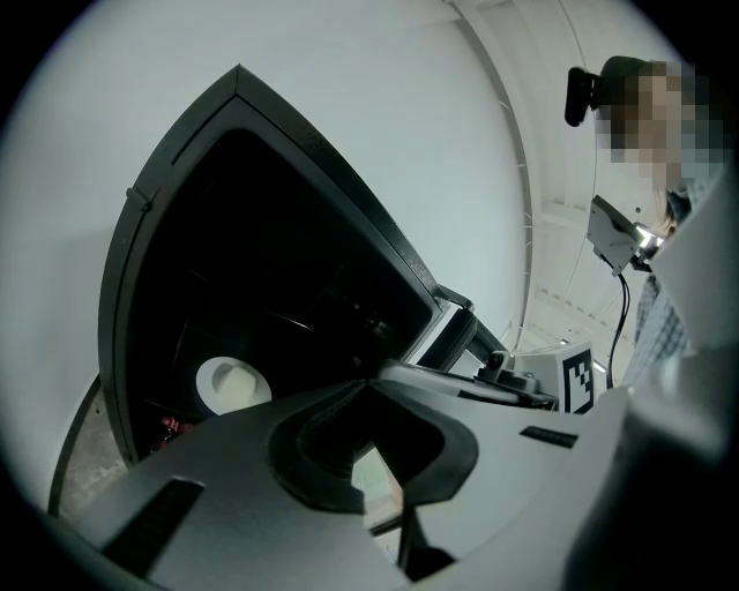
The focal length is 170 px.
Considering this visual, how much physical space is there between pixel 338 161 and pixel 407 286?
0.147 meters

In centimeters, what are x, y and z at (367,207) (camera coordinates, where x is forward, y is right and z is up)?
(13.4, 0.0, 7.3)

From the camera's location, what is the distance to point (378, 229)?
0.147 meters

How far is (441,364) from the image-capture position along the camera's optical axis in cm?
21.7

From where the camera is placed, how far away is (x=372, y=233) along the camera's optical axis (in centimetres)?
14.7

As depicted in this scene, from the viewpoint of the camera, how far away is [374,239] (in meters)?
0.151

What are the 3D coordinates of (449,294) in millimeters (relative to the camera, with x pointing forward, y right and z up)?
(253, 125, 2)

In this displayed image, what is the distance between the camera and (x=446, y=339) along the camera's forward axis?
0.738ft

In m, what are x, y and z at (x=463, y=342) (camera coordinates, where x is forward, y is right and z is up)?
(0.216, 0.130, -0.063)

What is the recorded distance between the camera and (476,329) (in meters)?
0.225

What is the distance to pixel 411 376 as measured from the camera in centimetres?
12.6

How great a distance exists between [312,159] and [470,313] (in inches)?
9.86

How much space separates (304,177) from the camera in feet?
0.337

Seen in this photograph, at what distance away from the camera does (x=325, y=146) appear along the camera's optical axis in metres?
0.099

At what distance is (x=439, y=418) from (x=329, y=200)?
0.484ft

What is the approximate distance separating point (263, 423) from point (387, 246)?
0.512 ft
